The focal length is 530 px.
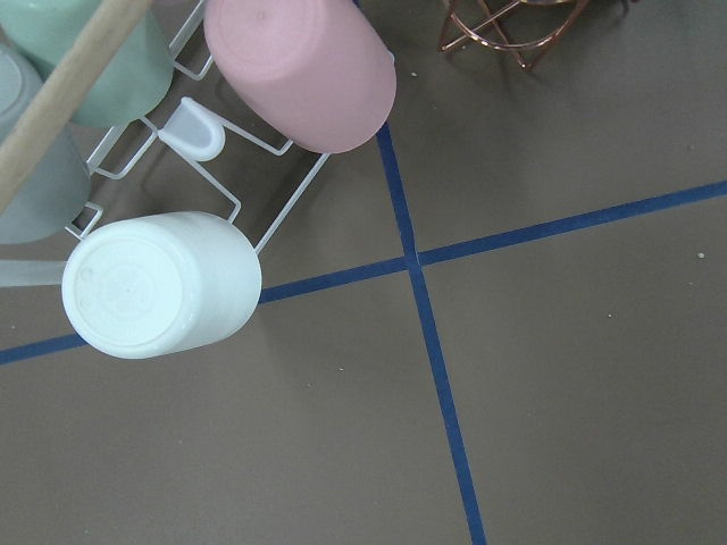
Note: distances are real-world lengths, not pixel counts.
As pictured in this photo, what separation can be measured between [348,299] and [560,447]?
0.185 meters

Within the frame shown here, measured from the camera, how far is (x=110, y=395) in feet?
1.246

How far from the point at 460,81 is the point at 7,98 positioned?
269 millimetres

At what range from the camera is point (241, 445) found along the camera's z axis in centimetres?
38.0

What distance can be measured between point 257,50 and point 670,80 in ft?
0.980

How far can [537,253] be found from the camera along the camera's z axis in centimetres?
37.0

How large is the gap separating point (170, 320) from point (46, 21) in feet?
0.453

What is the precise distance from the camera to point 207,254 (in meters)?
0.232

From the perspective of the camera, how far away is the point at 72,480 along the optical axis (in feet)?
1.256

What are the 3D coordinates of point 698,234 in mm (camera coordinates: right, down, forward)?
(234, -28, 368)

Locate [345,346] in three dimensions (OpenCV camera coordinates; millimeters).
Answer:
(-13, 51, 375)

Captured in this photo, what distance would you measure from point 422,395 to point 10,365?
298 millimetres

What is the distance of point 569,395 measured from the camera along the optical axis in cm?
37.4

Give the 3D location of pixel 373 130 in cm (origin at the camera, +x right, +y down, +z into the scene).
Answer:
(0.6, -8.3, 30.2)

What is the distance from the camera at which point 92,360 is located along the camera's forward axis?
0.379 meters

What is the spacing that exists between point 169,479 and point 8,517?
12.5 cm

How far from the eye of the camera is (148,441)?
38.1 cm

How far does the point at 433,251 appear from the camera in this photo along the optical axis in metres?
0.372
